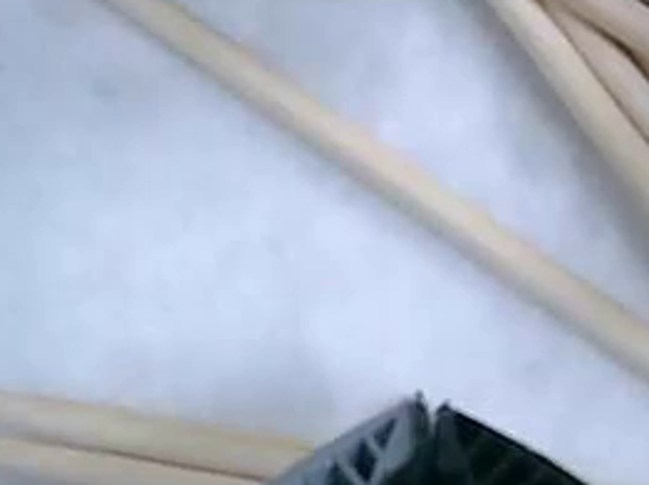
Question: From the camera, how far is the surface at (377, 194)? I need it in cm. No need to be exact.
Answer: 16cm, roughly.

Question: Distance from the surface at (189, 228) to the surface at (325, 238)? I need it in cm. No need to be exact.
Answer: Just about 2cm.

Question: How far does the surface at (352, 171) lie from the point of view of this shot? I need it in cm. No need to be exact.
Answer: Depth: 16cm.

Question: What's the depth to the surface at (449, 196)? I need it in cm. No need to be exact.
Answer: Maybe 15cm.

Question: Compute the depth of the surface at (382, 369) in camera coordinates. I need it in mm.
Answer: Approximately 151mm.

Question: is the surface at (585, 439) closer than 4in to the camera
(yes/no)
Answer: no

